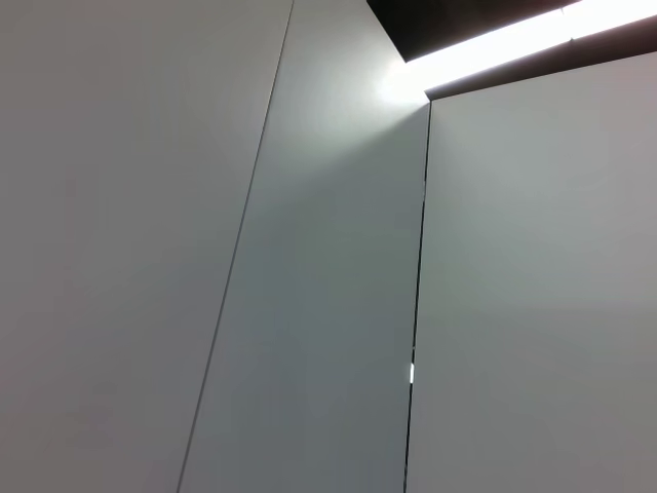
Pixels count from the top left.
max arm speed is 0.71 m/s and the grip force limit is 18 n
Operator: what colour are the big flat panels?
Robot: grey
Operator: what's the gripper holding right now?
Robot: nothing that can be seen
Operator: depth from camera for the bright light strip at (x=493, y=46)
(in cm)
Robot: 237.6 cm
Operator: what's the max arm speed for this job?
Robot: the max arm speed is 0.71 m/s.
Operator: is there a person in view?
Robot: no, there's nobody in view.
